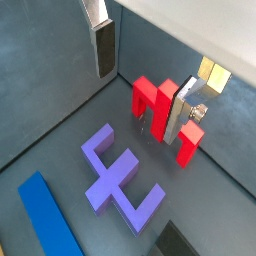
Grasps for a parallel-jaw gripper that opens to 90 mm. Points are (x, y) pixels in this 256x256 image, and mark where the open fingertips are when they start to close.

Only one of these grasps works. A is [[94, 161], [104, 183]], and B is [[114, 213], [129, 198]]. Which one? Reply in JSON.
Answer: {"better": "B", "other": "too_narrow"}

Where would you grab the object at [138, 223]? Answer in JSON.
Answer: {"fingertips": [[113, 158], [135, 188]]}

